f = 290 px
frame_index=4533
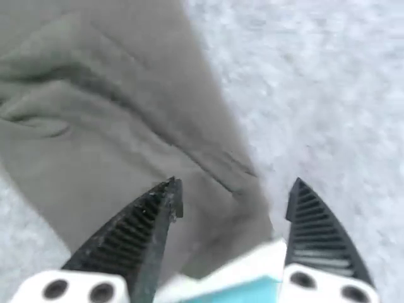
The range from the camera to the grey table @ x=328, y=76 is 0.166 m.
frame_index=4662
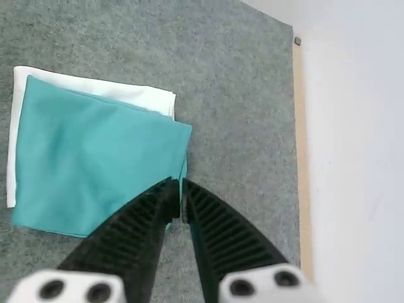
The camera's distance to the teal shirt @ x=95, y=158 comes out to 0.285 m.
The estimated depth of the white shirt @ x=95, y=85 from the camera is 0.324 m.
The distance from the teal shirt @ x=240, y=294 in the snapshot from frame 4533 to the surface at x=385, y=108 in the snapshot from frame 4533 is 0.149 m.
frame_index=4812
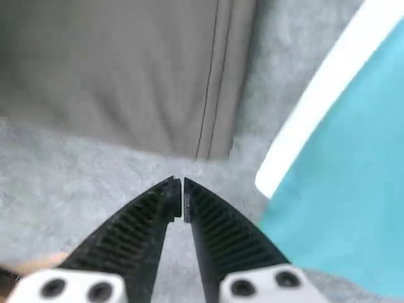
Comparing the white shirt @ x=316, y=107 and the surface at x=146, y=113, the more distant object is the surface at x=146, y=113.
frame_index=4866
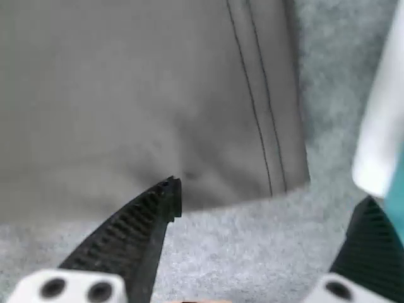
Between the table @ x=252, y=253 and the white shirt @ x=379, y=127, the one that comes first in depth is the white shirt.
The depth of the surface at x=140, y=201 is 0.114 m.
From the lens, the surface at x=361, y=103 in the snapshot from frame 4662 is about 0.438 m away.
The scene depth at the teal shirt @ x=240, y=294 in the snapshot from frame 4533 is 0.181 m.
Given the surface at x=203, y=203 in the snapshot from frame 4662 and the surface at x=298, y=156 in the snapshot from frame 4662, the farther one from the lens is the surface at x=298, y=156 in the snapshot from frame 4662.
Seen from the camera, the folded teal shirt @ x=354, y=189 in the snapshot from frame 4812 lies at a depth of 0.150 m.
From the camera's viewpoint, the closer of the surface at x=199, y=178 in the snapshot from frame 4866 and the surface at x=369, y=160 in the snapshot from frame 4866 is the surface at x=369, y=160 in the snapshot from frame 4866.
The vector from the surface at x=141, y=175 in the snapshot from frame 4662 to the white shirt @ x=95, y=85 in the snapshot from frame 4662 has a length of 0.116 m.
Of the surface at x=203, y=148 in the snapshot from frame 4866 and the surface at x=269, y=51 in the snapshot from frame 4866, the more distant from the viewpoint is the surface at x=203, y=148 in the snapshot from frame 4866.
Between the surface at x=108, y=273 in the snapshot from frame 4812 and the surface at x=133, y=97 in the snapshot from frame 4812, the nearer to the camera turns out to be the surface at x=108, y=273 in the snapshot from frame 4812.
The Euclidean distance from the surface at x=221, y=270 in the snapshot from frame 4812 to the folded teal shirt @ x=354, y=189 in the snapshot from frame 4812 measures 0.101 m.
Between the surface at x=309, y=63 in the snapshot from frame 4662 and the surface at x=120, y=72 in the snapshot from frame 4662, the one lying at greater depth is the surface at x=309, y=63 in the snapshot from frame 4662.
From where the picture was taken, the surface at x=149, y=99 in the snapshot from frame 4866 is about 0.135 m away.
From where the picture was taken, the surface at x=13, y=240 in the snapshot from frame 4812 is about 0.250 m away.
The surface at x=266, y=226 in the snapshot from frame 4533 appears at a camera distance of 0.195 m.
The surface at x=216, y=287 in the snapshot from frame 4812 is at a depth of 0.080 m.
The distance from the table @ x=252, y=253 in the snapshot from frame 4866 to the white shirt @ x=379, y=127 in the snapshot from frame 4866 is 0.123 m.
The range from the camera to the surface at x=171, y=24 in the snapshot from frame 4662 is 0.410 m.
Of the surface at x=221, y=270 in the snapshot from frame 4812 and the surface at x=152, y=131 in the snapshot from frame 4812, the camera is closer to the surface at x=221, y=270 in the snapshot from frame 4812.
